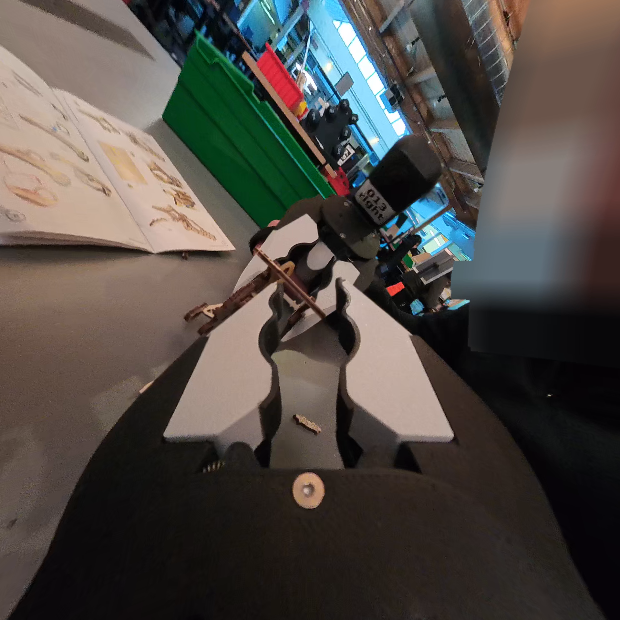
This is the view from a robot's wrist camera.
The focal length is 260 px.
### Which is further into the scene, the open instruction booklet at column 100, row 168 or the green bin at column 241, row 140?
The green bin

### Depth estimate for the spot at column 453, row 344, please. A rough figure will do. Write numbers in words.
Sixteen inches

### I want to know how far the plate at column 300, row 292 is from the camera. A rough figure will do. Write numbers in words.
Six inches

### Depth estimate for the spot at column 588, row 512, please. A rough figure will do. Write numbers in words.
Nine inches

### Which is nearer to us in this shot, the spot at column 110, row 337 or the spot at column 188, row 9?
The spot at column 110, row 337

